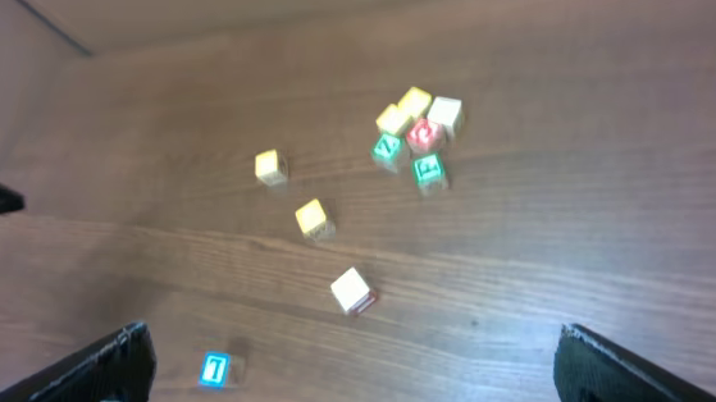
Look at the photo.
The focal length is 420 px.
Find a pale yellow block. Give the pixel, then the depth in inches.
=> <314, 215>, 18.0 inches
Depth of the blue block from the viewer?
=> 16.5 inches
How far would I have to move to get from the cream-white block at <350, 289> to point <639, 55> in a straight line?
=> 15.4 inches
